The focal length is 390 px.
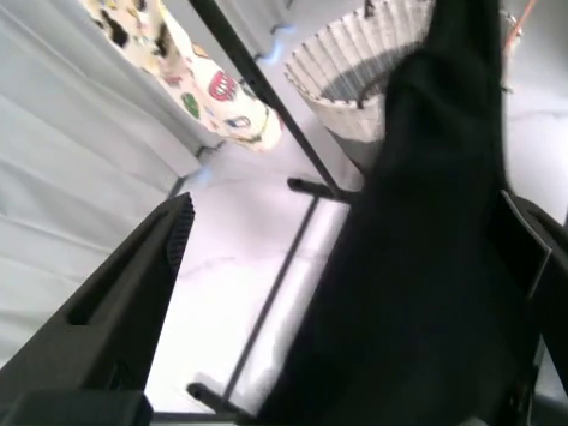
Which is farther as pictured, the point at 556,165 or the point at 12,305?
the point at 12,305

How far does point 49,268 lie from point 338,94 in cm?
111.0

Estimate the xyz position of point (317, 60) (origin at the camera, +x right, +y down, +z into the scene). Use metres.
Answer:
(0.093, -0.409, 1.046)

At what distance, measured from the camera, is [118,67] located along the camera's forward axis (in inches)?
51.74

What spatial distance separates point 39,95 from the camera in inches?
48.03

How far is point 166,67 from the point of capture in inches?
25.28

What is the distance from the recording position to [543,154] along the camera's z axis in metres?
1.044

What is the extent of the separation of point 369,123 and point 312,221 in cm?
52.8

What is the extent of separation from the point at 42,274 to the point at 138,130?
1.927 feet

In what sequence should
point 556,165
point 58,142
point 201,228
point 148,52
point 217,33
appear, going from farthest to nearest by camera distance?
point 201,228 → point 58,142 → point 556,165 → point 217,33 → point 148,52

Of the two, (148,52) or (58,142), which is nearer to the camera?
(148,52)

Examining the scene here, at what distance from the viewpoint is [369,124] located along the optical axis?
2.751ft

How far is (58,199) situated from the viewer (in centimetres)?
132.7

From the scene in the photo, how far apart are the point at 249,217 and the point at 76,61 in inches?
28.63

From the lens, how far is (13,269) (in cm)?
128.6

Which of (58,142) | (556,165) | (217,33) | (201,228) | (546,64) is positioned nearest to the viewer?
(217,33)

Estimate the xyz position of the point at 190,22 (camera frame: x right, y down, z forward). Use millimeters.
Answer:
(-341, -706, 1468)

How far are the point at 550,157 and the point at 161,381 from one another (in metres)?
1.358

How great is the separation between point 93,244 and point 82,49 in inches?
24.94

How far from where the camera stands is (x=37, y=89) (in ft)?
3.979

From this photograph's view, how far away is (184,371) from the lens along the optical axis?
4.166 ft

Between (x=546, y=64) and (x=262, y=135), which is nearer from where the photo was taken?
(x=262, y=135)

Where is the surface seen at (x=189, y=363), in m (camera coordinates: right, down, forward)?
(-0.301, 0.484, 1.277)
